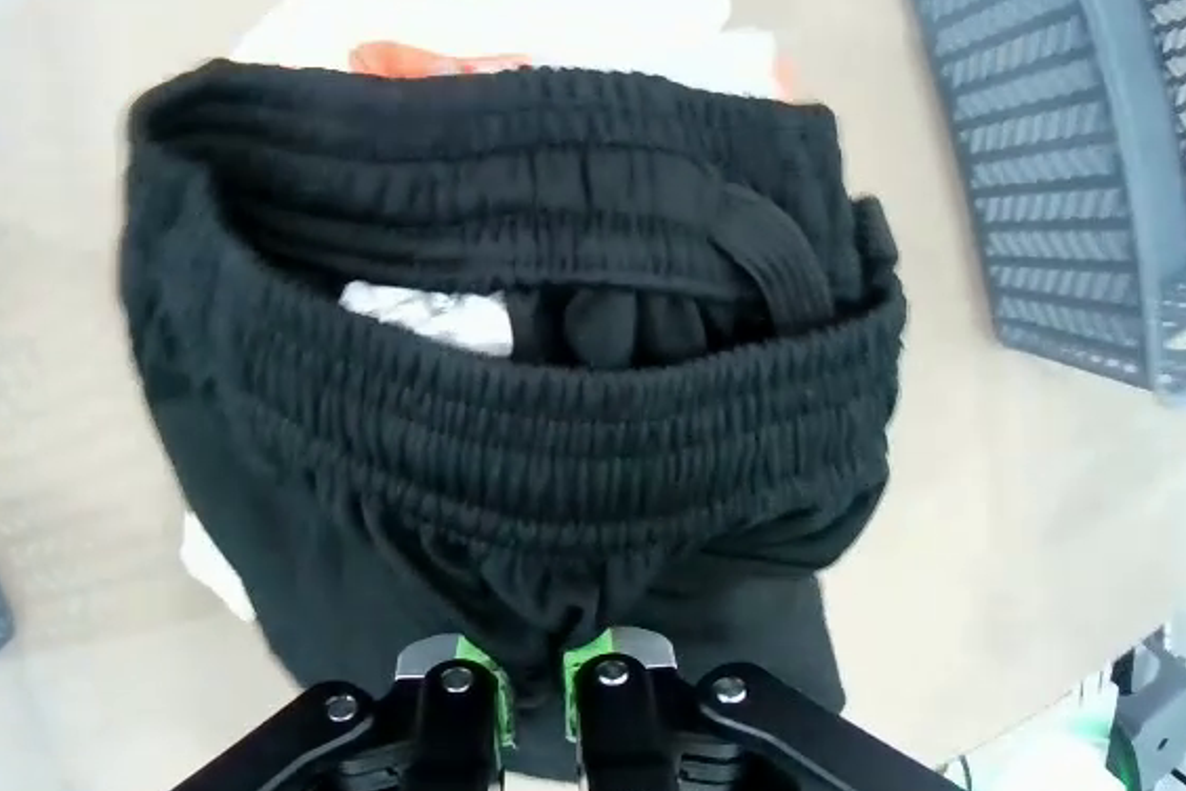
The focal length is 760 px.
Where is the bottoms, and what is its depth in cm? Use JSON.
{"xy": [533, 417], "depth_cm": 10.5}
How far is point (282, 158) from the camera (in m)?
0.117
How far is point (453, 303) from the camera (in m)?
0.116
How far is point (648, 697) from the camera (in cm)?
9.9
